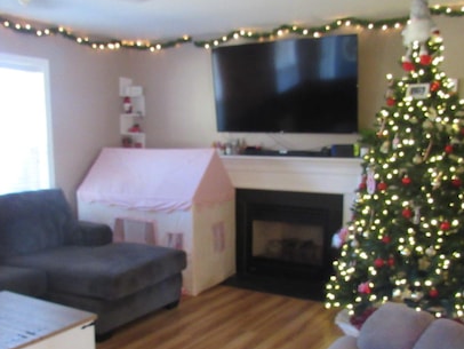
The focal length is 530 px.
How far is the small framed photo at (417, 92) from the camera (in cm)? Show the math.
Endpoints: (406, 91), (429, 91)
Actual span ≈ 15.5 cm
Span in pixels = 429 − 406 = 23 px
Distance = focal length × actual span ÷ span in pixels = 530 × 15.5 ÷ 23 = 357.2 cm
